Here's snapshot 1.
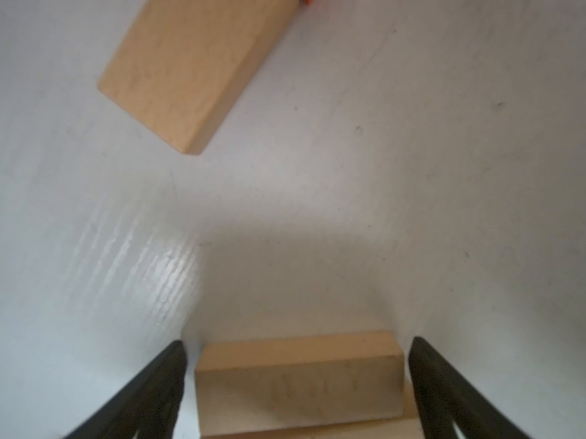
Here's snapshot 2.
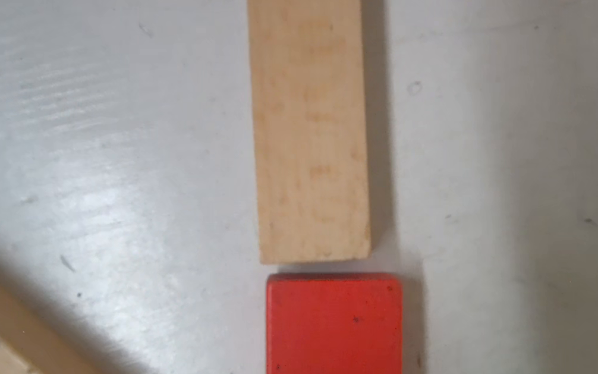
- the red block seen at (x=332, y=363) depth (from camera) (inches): 3.2
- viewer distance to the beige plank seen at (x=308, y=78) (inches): 3.5
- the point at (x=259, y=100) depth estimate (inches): 3.5
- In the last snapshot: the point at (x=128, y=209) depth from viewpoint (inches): 3.9
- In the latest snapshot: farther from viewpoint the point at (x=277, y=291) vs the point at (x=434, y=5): point at (x=434, y=5)
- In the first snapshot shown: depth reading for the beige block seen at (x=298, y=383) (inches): 3.4
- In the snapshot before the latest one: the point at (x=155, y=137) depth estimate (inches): 3.3
